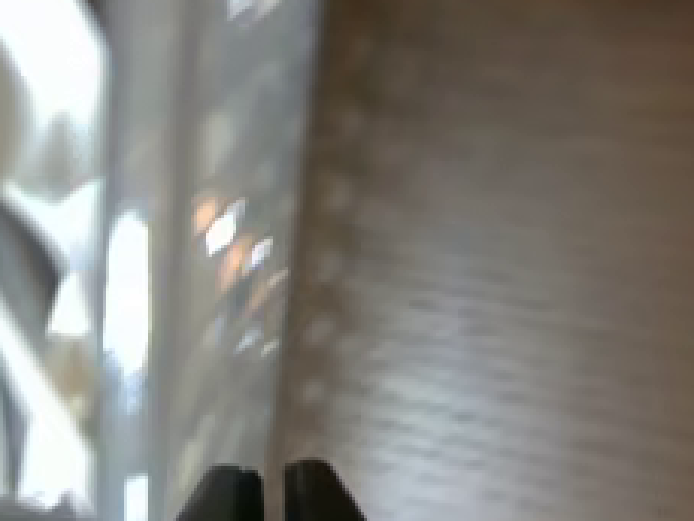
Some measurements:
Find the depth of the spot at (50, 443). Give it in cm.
20.5 cm
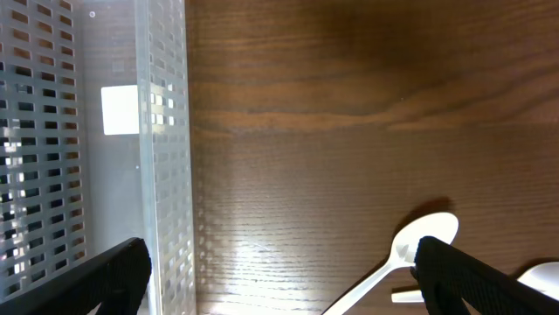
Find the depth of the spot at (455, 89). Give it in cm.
24.4 cm
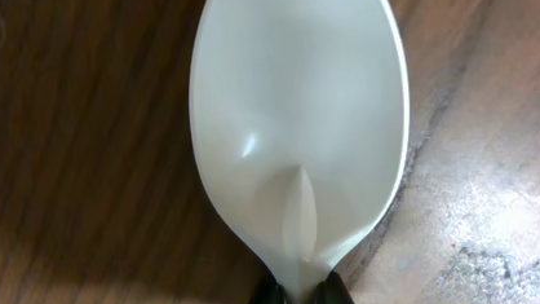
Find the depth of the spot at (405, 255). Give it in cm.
8.9 cm
